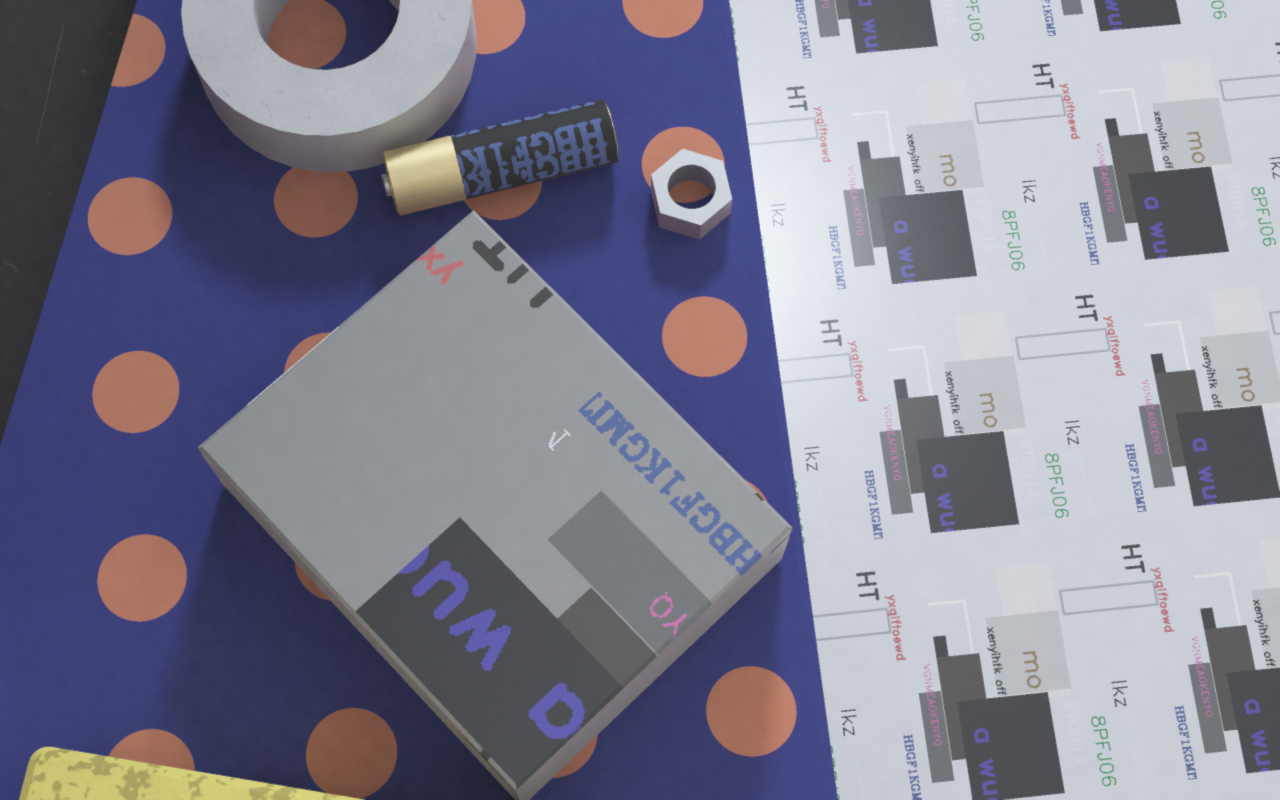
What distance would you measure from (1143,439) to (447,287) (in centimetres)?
88.0

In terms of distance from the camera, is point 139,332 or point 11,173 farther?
point 139,332

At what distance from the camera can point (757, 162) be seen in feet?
4.17

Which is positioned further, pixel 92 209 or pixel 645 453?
pixel 92 209

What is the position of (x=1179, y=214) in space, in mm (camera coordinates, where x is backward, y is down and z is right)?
(-1265, -116, 338)

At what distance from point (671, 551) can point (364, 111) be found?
11.9cm

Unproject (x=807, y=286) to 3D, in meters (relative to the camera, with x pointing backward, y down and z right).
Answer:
(-1.247, -0.070, 0.104)

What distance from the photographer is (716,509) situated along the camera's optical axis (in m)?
0.40

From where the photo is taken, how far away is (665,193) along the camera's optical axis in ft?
1.44

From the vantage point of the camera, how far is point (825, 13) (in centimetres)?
130.5

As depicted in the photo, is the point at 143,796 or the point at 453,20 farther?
the point at 453,20

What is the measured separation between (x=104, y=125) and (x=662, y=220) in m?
0.13

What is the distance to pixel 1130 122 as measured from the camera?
4.213 ft

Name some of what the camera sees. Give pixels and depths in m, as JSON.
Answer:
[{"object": "nut", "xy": [692, 171], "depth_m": 0.445}]

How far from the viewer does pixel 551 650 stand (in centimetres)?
38.8

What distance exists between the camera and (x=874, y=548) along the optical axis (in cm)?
119.7

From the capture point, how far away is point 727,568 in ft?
1.29

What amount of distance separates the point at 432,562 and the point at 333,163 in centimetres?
10.2
